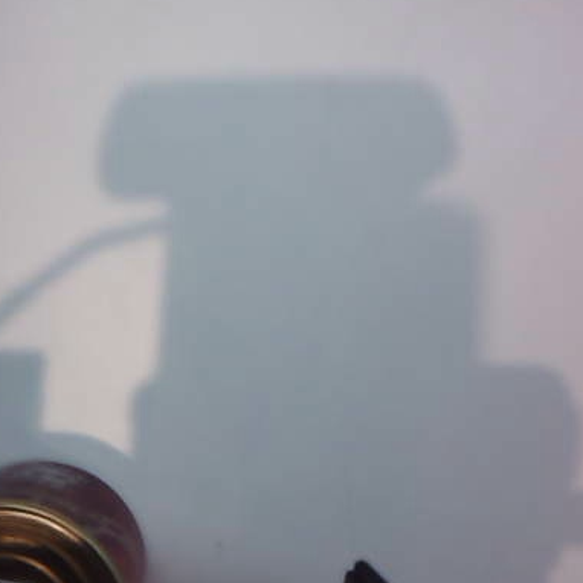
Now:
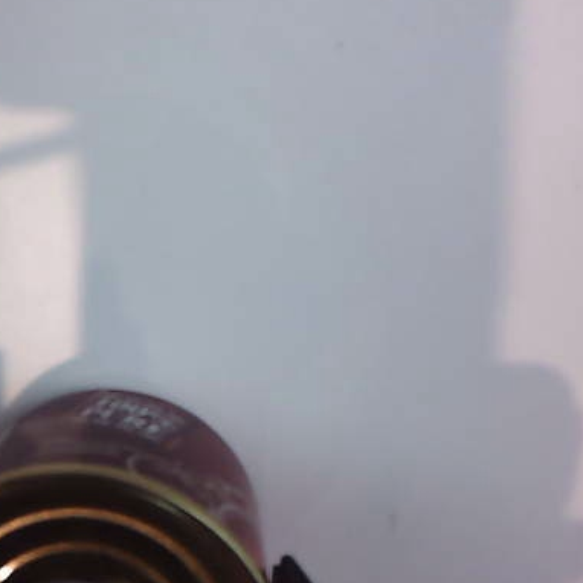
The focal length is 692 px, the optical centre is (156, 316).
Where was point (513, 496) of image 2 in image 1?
[310, 527]
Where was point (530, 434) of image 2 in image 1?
[315, 480]
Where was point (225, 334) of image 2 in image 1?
[104, 416]
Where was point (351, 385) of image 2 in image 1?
[191, 449]
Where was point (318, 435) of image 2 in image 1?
[172, 486]
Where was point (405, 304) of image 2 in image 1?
[221, 392]
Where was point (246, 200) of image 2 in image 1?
[113, 326]
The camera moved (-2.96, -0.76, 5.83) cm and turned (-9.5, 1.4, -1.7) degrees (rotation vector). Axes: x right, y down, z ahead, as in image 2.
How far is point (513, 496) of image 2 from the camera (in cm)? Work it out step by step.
Match in image 1: (310, 527)
Lens distortion: small
With the camera's turn undone = (310, 527) rotated by (9.5, -1.4, 1.7) degrees = (283, 410)
Disparity in x = 283 - 513 = -230 px
Pixels from centre = 283 - 156 = 127 px
Depth = (focal length · move right - pixels from centre · move ahead) / disparity = (692 · (-2.96) - 127 · 5.83) / (-230) = (-2048.32 - 740.41) / (-230) = -2788.73 / (-230) = 12.1 cm
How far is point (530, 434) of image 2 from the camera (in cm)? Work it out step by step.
Match in image 1: (315, 480)
Lens distortion: small
With the camera's turn undone = (315, 480) rotated by (9.5, -1.4, 1.7) degrees = (290, 366)
Disparity in x = 290 - 530 = -240 px
Pixels from centre = 290 - 156 = 134 px
Depth = (focal length · move right - pixels from centre · move ahead) / disparity = (692 · (-2.96) - 134 · 5.83) / (-240) = (-2048.32 - 781.22) / (-240) = -2829.54 / (-240) = 11.8 cm
